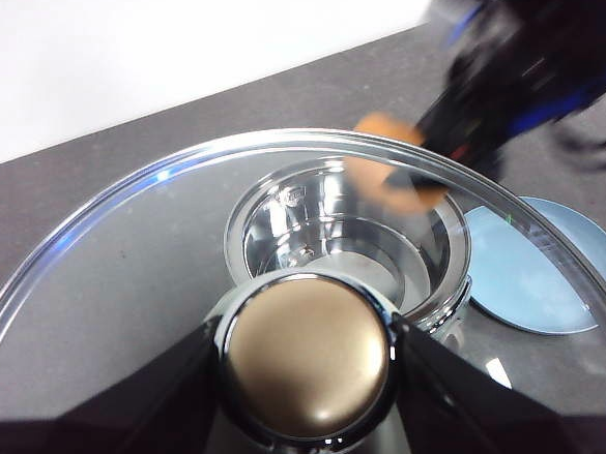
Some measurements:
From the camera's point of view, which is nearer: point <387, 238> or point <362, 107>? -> point <387, 238>
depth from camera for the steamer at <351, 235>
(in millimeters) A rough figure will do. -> It's 479mm away.
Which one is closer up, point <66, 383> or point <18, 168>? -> The nearer one is point <66, 383>.
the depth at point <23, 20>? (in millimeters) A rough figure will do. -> Estimated at 649mm.
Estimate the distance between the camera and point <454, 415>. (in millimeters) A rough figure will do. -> Its depth is about 82mm.
